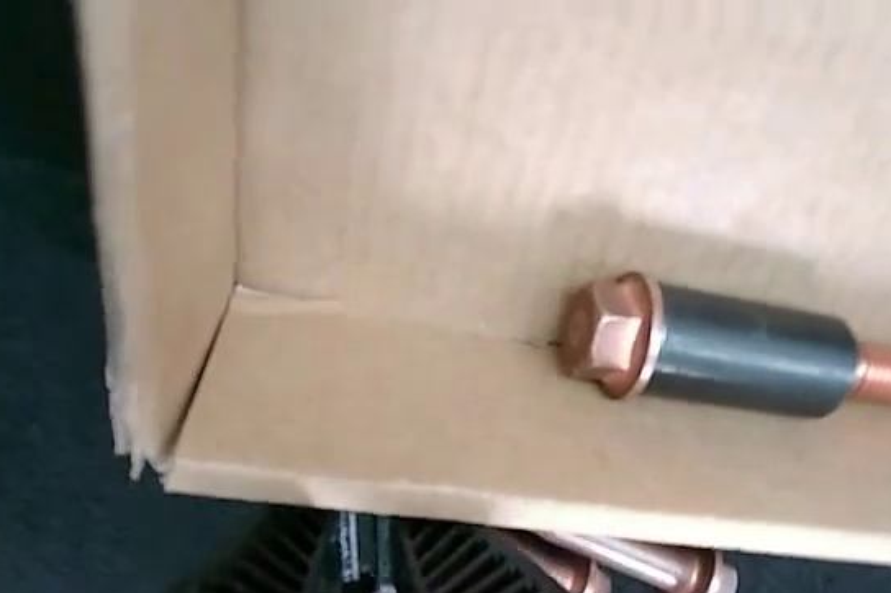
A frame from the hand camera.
> Estimate depth: the dark sleeve at pixel 732,353. Use cm. A rough figure will do. Number only.
12
> Where along the depth axis is the cardboard box at pixel 420,426, counting from the camera (cm)? A rough figure will do. Number only.
12
> Can you estimate how wide the dark sleeve at pixel 732,353 actually is (cm)? A rough figure will do. Number only.
2
